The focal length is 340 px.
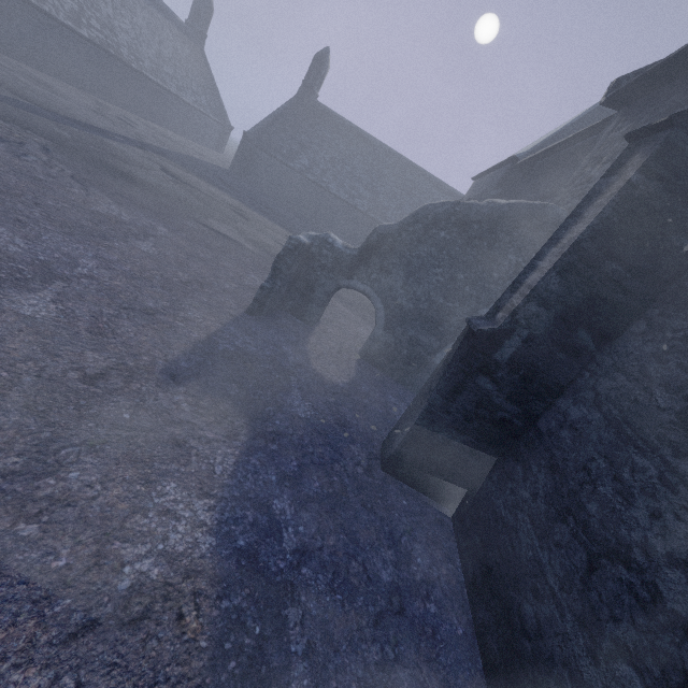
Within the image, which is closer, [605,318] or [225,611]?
[225,611]

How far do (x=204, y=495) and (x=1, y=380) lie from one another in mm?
1986

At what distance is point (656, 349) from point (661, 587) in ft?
6.52

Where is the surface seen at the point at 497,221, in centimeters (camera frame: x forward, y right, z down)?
(664, 296, -236)

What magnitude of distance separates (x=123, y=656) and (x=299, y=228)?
2141cm

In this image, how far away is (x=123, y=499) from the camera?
264 centimetres

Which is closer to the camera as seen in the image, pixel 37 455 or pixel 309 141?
pixel 37 455

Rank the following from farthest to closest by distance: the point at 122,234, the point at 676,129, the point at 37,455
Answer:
the point at 122,234, the point at 676,129, the point at 37,455

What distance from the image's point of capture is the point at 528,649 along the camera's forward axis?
109 inches

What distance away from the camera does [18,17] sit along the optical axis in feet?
58.9

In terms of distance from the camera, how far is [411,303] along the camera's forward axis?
7.35 m

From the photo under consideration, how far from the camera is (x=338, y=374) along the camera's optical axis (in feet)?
21.4

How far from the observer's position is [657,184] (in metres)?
3.26

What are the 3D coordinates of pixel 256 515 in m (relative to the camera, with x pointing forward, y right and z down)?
(3.13, -0.80, 1.56)

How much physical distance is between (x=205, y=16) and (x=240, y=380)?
159 ft

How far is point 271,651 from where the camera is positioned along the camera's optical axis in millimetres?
2324

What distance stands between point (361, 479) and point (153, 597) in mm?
2539

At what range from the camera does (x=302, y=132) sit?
99.9 feet

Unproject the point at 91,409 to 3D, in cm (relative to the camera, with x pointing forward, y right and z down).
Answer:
(316, -232, 60)

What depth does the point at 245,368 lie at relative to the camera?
5.06 meters

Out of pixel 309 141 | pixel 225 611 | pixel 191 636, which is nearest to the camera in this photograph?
pixel 191 636

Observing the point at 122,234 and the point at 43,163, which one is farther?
the point at 43,163

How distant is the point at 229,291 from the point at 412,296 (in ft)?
12.6
